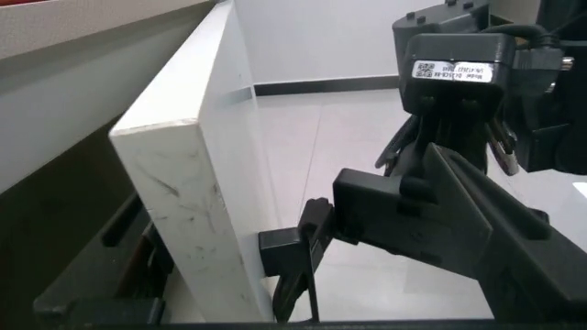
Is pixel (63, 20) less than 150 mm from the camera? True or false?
false
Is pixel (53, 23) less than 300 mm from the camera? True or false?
true
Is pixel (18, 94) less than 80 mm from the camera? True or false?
false
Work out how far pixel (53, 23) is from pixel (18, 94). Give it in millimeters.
around 59 mm
